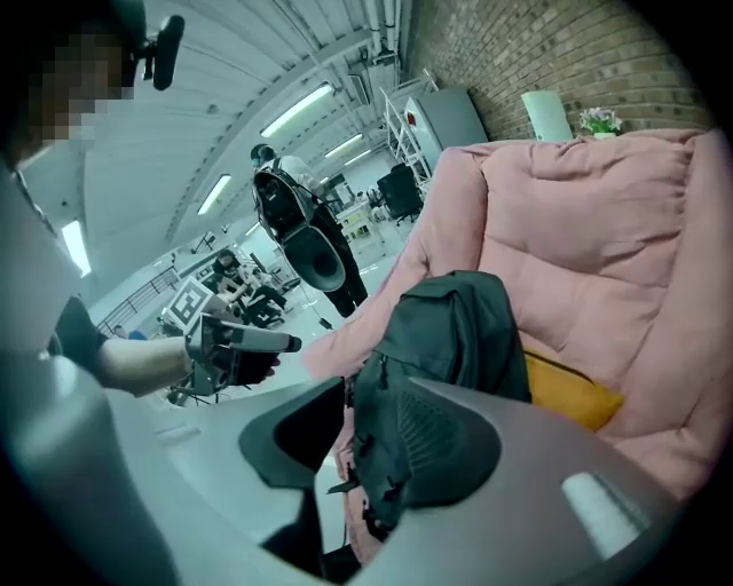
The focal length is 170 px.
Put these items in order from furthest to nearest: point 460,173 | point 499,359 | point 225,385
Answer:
point 460,173, point 225,385, point 499,359

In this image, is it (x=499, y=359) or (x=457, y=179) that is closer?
(x=499, y=359)

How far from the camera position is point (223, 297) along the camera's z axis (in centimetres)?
182.9

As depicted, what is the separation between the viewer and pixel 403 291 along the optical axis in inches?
15.75

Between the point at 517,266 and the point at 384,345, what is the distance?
30.4 cm

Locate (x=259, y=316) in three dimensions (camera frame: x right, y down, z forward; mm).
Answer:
(-1631, 350, 2405)

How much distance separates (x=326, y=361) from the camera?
1.295 ft

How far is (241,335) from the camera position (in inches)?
7.49

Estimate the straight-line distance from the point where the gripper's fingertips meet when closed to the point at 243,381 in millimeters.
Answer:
219

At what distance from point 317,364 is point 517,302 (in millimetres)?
460

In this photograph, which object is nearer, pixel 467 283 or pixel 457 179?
pixel 467 283

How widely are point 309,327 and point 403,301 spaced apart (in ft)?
5.93

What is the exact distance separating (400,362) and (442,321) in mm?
116

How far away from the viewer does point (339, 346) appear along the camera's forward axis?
1.300ft

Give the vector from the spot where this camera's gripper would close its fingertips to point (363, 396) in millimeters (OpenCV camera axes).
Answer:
(2, 148, 203)

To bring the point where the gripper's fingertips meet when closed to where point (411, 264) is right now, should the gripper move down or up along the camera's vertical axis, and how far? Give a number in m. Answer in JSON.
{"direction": "up", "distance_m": 0.122}

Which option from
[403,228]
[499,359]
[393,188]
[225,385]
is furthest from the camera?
[403,228]

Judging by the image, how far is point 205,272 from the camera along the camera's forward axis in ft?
10.31

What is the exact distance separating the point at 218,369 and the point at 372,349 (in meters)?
0.27

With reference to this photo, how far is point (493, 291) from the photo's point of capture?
19.2 cm

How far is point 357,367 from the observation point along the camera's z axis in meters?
0.38

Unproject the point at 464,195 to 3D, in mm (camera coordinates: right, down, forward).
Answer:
(217, -218, 322)

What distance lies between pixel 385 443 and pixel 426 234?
43.6 cm

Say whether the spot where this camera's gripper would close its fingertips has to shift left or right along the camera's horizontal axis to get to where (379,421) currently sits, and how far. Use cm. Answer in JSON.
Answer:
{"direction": "right", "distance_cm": 3.1}

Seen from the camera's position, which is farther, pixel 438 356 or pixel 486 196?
pixel 486 196

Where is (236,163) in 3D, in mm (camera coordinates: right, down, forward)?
(-2372, -2399, 2281)

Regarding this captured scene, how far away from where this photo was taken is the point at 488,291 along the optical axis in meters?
0.19
